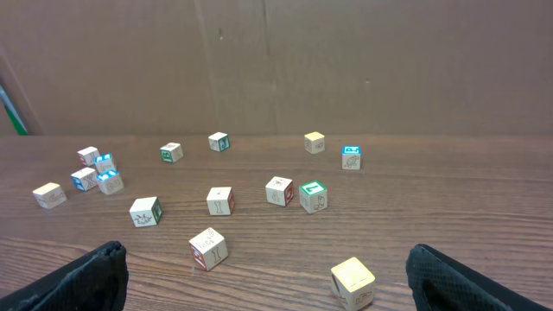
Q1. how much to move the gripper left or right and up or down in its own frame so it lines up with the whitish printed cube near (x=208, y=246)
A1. left by 7.5 cm; down by 15.6 cm

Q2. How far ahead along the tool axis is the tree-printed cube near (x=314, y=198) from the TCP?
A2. 25.6 cm

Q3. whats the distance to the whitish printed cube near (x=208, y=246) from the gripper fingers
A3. 24.5 cm

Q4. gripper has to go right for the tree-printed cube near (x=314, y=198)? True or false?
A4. true

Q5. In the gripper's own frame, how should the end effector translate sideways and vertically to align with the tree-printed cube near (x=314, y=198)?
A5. right by 5.3 cm; down by 14.5 cm

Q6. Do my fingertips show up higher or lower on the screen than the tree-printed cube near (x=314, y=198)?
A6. lower

